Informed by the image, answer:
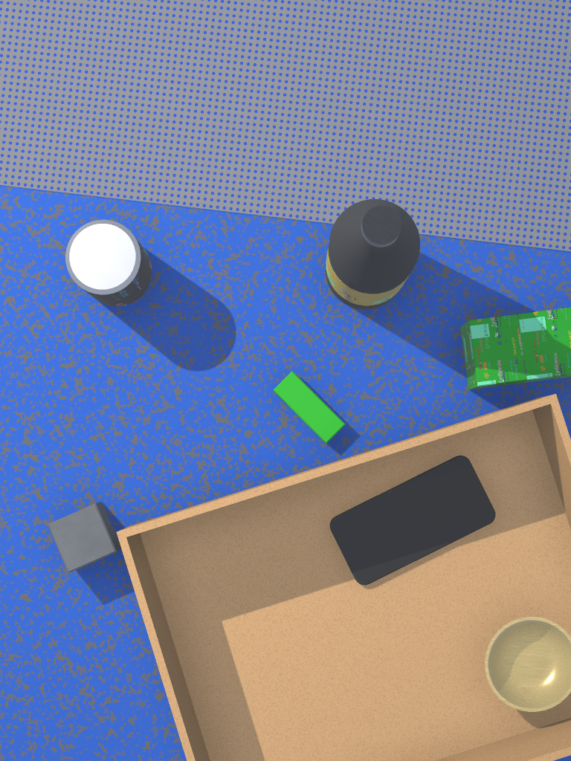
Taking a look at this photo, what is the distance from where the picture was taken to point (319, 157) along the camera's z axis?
2.501 meters

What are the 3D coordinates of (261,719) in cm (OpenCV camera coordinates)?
(-2.3, 31.7, 153.2)

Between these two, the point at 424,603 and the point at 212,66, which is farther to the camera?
the point at 212,66

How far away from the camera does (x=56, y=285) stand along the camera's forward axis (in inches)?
61.21

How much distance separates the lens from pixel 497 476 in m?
1.541

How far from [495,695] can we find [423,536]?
0.163 metres

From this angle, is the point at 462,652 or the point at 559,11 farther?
the point at 559,11

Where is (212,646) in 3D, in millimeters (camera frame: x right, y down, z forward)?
(-68, 249, 1535)

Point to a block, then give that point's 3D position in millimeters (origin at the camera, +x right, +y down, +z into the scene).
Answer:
(308,407), at (22, 25, 1528)

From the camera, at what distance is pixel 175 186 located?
8.205 feet

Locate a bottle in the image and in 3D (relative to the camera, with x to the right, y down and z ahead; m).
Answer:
[371,253], at (0.069, -0.101, 1.311)

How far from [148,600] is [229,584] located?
4.68 inches

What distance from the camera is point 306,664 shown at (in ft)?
5.033

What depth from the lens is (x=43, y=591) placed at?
60.70 inches

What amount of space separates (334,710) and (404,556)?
0.520 ft

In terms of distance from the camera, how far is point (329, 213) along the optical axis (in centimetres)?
249.7

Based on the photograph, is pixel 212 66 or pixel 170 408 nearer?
pixel 170 408

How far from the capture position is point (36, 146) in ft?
8.219

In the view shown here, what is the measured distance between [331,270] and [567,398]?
0.280 metres
